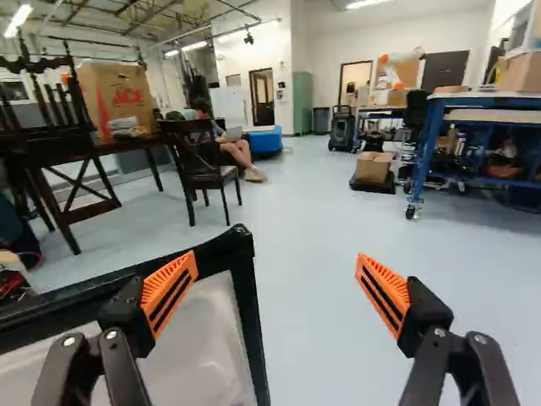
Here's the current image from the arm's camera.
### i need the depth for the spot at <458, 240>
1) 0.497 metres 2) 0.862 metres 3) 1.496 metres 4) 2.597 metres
3) 1.496 metres

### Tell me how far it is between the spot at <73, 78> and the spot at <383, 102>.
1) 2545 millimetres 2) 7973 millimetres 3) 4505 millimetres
3) 4505 millimetres

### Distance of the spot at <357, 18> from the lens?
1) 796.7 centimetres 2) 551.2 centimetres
2) 551.2 centimetres

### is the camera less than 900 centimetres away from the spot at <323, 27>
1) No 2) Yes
2) Yes

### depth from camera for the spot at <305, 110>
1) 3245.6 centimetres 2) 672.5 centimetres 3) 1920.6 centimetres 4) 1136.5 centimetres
2) 672.5 centimetres

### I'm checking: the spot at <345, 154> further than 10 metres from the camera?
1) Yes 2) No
2) No

